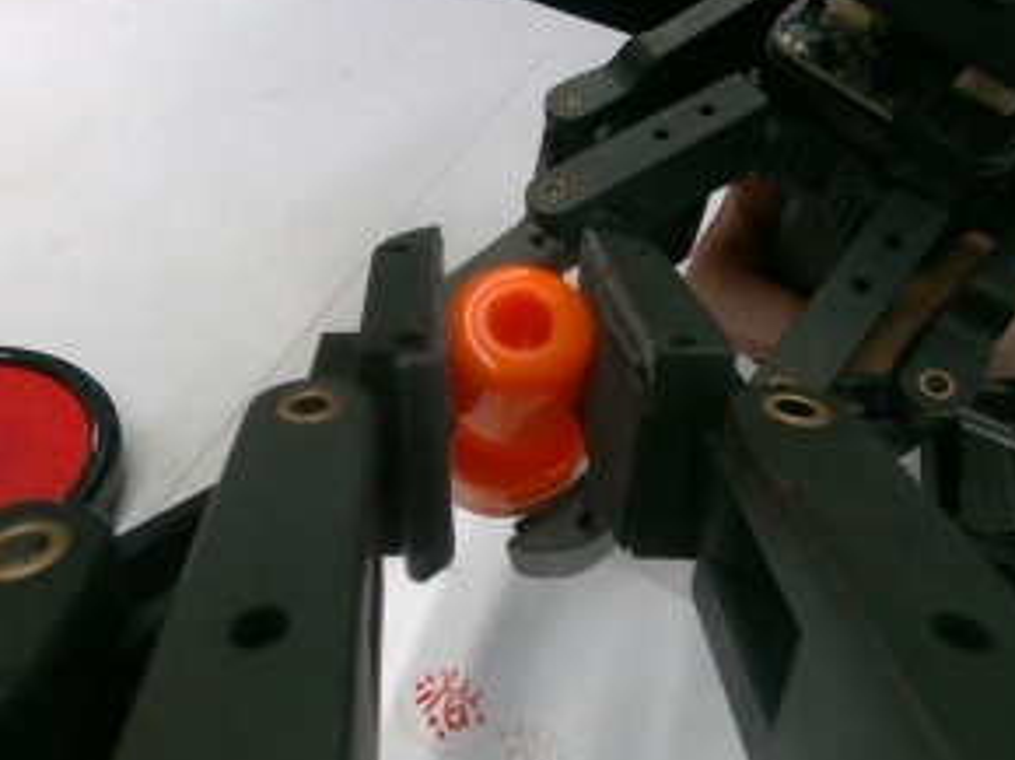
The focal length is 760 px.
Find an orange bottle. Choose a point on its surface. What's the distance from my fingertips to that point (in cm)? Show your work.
Where the fingertips would meet: at (492, 335), depth ≈ 10.8 cm
Orange bottle: at (516, 313), depth ≈ 9.9 cm
Ahead = object depth - fingertip depth = 9.9 - 10.8 = -0.9 cm
Right of the fingertips ≈ 0.3 cm
Down from the fingertips ≈ -0.2 cm
Total distance = sqrt(ahead^2 + right^2 + down^2) = sqrt((-0.9)^2 + 0.3^2 + (-0.2)^2) = 1.0 cm
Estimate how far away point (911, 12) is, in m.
0.125
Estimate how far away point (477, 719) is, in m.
0.172
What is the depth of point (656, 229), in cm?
16.0
